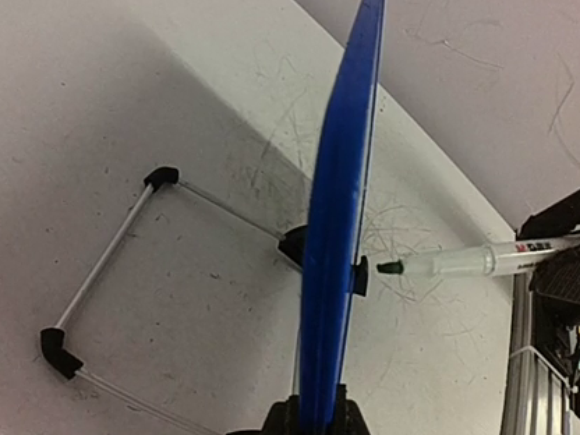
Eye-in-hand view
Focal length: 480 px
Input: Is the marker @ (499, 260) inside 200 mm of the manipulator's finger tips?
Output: yes
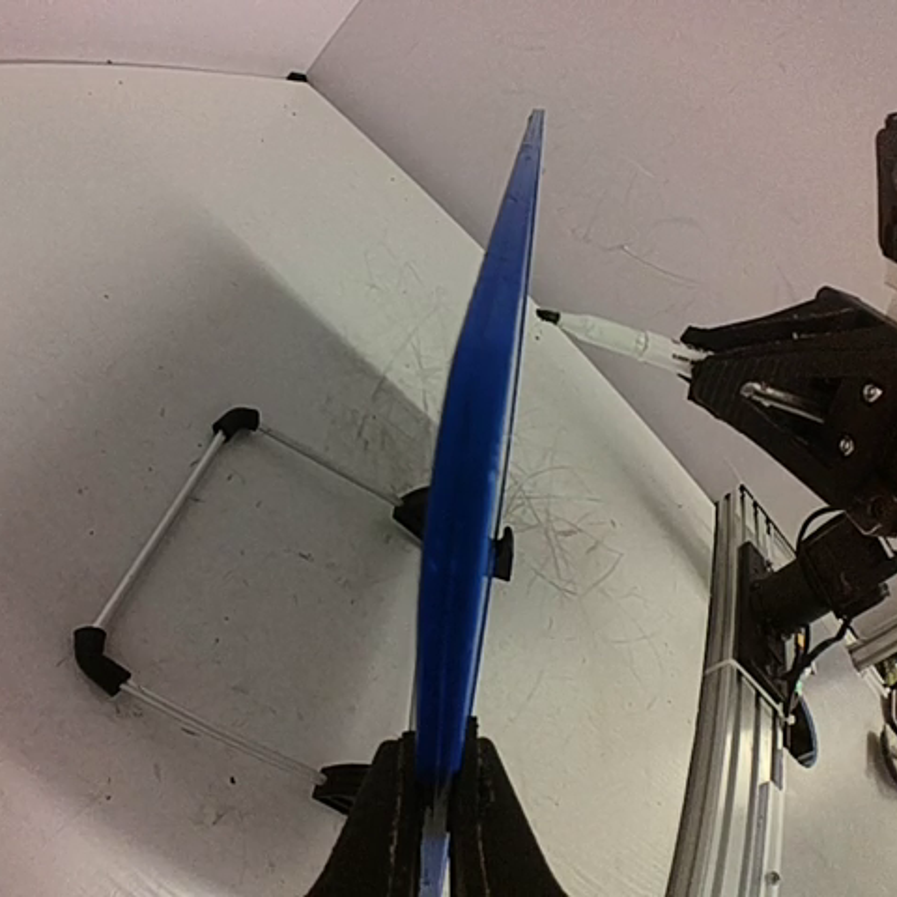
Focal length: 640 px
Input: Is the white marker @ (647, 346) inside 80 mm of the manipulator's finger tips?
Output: no
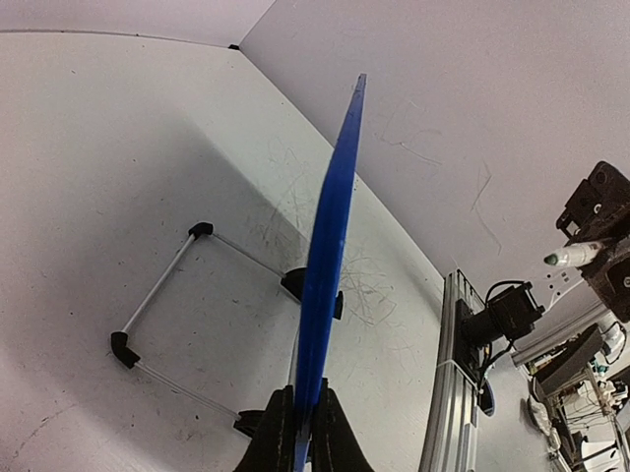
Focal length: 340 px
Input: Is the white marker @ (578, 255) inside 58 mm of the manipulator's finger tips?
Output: no
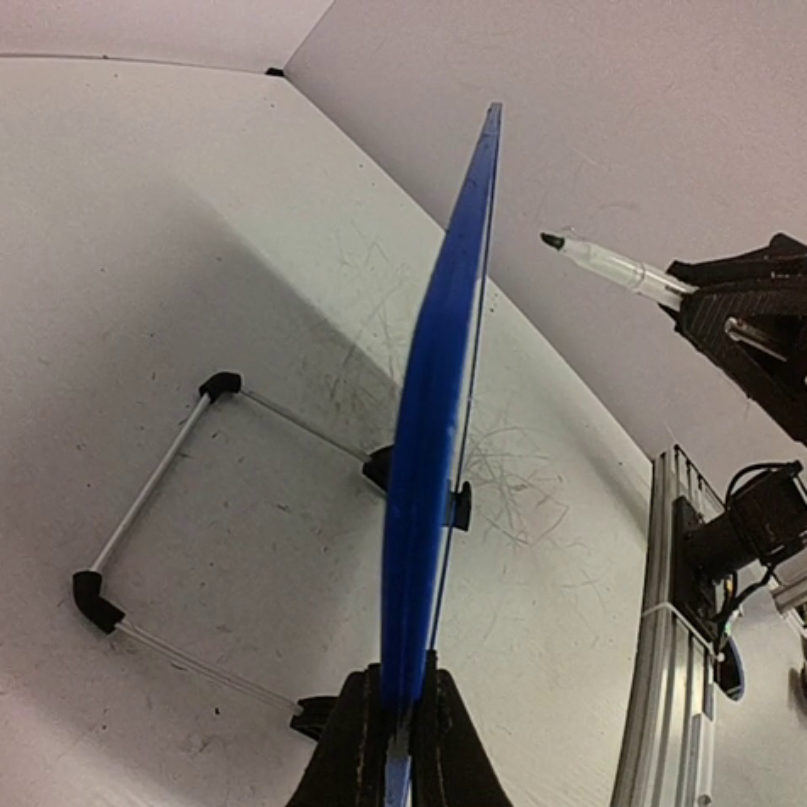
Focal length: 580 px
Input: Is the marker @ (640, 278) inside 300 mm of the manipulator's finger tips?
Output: yes
